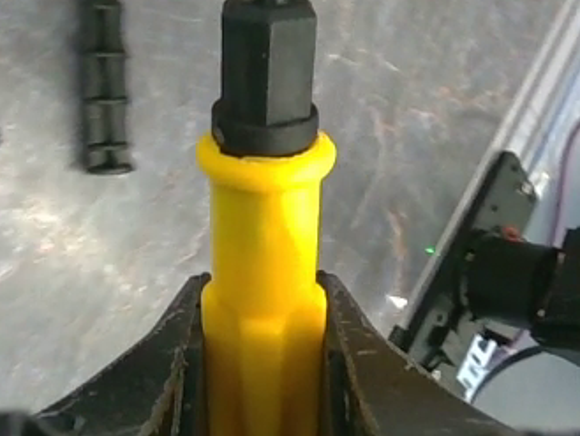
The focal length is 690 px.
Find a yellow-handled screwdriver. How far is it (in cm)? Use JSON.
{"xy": [263, 154], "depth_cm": 10.0}
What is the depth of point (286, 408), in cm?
11.4
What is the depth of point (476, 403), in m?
0.563
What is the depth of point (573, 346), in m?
0.429
